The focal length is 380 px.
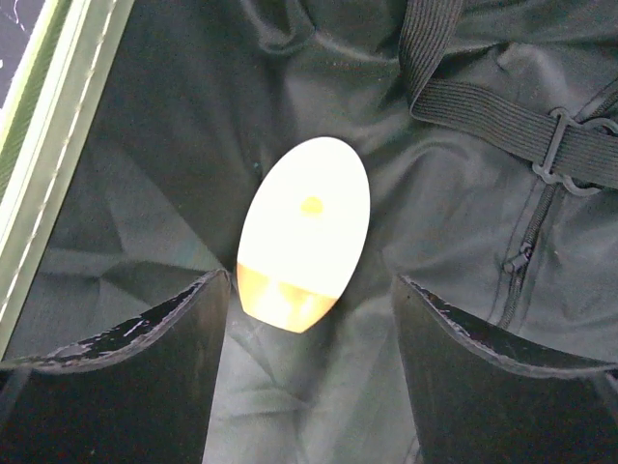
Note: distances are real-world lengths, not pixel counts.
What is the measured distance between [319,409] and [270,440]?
3.1 cm

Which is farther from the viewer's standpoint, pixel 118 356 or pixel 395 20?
pixel 395 20

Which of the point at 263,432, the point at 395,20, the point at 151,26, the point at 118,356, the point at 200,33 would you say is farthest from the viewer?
the point at 263,432

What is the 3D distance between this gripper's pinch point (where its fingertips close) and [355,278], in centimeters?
5.0

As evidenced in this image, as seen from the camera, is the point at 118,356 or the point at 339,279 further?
the point at 339,279

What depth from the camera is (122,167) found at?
0.14 m

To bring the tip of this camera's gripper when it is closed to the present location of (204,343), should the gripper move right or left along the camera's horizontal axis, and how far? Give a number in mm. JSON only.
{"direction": "left", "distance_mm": 32}

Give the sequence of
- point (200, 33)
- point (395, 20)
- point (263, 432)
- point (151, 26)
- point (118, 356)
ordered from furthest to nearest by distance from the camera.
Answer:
point (263, 432)
point (395, 20)
point (200, 33)
point (151, 26)
point (118, 356)

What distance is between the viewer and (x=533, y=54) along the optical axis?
17.4 centimetres

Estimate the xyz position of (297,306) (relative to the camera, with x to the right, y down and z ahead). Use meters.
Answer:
(-0.007, 0.034, 0.182)

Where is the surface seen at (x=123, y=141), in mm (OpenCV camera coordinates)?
(-69, -34, 136)

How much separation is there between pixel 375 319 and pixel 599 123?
14.4 cm

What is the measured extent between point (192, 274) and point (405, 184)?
11.7 centimetres

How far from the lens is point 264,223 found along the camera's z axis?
0.592 feet

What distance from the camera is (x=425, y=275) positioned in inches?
7.48

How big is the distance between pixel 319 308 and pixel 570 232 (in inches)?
5.14

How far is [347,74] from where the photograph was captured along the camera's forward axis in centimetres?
18.5

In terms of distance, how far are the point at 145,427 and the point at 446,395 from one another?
0.07 metres

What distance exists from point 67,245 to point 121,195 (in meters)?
0.03

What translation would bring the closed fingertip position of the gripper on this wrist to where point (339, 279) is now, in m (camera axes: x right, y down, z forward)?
(0.015, 0.002, 0.035)

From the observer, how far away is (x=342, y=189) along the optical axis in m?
0.18

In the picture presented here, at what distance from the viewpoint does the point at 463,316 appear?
9.8cm

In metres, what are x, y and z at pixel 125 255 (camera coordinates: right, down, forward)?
(-0.081, 0.008, 0.162)

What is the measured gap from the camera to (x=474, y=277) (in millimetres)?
189

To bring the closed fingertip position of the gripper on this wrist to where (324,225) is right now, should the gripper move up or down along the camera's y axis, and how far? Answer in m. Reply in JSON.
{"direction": "up", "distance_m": 0.024}

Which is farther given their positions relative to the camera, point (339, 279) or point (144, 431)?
point (339, 279)

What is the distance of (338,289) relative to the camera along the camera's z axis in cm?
18.5
